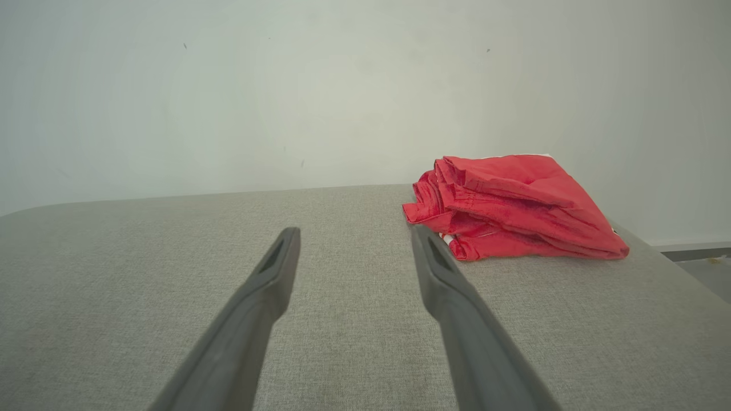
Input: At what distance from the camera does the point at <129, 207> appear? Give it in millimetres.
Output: 437 millimetres
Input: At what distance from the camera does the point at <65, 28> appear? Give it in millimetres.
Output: 499 millimetres
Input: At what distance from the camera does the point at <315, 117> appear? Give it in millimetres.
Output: 586 millimetres
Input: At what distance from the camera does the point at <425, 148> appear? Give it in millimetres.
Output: 616 millimetres
